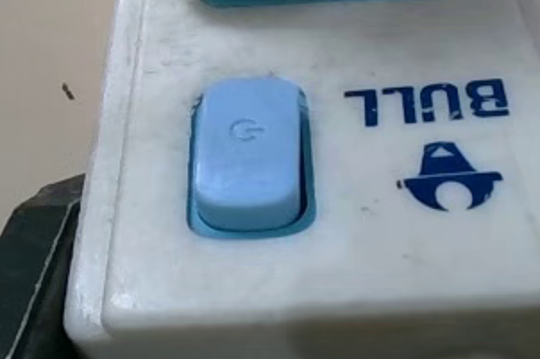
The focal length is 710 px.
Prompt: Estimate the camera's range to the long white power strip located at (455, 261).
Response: 6.4cm.

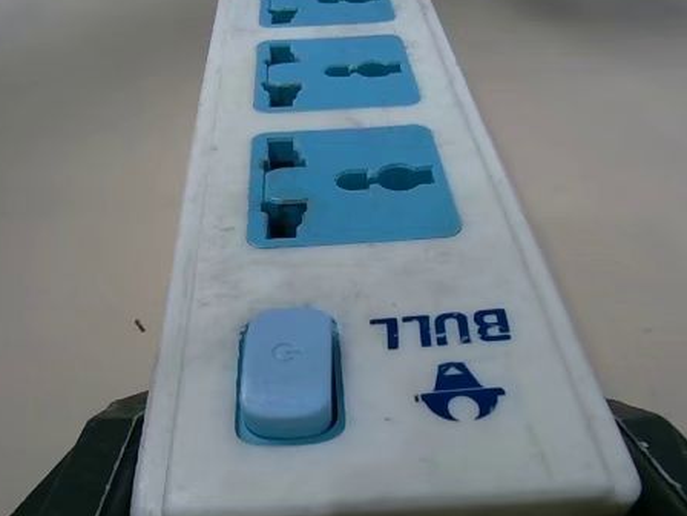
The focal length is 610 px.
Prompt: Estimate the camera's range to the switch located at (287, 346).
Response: 6.9cm.

